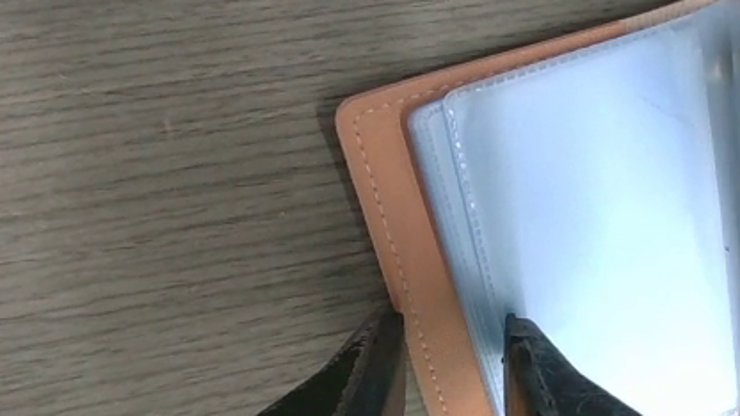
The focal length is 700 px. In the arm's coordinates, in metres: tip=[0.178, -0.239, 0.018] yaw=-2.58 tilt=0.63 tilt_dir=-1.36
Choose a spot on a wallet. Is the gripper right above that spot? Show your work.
Wallet: at (673, 185)
Going straight down, the gripper lands at: (449, 332)
Gap right in the image ≈ 0.048 m
Gap up in the image ≈ 0.031 m
Image right, in the arm's axes = (cos(yaw), sin(yaw)) = (cos(-2.58), sin(-2.58)) = (-0.846, -0.533)
Image up, in the arm's axes = (-sin(yaw), cos(yaw)) = (0.533, -0.846)
Move = gap right × image right + gap up × image up = 0.048 × (-0.846, -0.533) + 0.031 × (0.533, -0.846) = (-0.024, -0.052) m
Goal = tip + move = (0.178, -0.239) + (-0.024, -0.052) = (0.154, -0.291) m
Length of the move = √((-0.024)² + (-0.052)²) = 0.057 m
Lined up (within 0.02 m)? 0.057 ≥ 0.02, so no
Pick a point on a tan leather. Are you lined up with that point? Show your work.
Tan leather: at (372, 118)
Going straight down, the gripper lands at: (449, 332)
Gap right in the image ≈ -0.016 m
Gap up in the image ≈ 0.046 m
Image right, in the arm's axes = (cos(yaw), sin(yaw)) = (cos(-2.58), sin(-2.58)) = (-0.846, -0.533)
Image up, in the arm's axes = (-sin(yaw), cos(yaw)) = (0.533, -0.846)
Move = gap right × image right + gap up × image up = -0.016 × (-0.846, -0.533) + 0.046 × (0.533, -0.846) = (0.038, -0.030) m
Goal = tip + move = (0.178, -0.239) + (0.038, -0.030) = (0.216, -0.269) m
Length of the move = √(0.038² + (-0.030)²) = 0.048 m
Lined up (within 0.02 m)? 0.048 ≥ 0.02, so no
